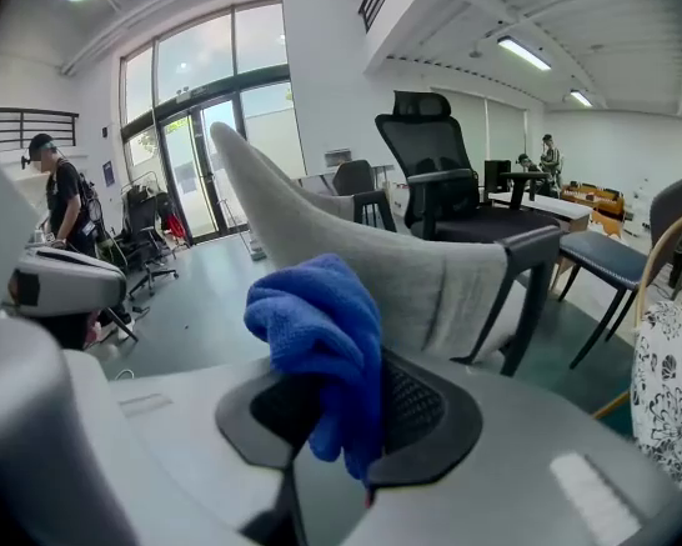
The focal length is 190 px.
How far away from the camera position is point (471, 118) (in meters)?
2.49

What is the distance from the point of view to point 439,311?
0.424 feet

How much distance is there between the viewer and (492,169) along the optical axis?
2613 millimetres

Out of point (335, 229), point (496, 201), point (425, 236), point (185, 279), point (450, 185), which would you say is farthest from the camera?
point (185, 279)

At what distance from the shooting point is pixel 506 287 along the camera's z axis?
12.7 cm

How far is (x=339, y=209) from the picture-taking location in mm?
512

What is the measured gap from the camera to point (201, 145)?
2410 mm

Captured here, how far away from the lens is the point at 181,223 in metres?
2.87

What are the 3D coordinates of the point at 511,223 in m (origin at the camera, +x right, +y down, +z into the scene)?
(0.626, -0.172, 0.525)

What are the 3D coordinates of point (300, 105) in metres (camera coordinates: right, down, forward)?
(-0.663, -2.489, 2.205)

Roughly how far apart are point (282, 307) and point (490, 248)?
0.454 ft

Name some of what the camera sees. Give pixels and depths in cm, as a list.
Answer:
- black office chair [431, 176]: 43.3 cm
- cloth [325, 339]: 7.4 cm

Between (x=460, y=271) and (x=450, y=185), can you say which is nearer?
(x=460, y=271)

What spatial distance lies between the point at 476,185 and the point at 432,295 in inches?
40.05

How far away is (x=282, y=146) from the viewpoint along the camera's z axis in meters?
2.65

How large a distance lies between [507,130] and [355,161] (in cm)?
427.6

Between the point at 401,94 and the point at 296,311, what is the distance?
3.595 feet

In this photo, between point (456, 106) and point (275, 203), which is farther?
point (456, 106)
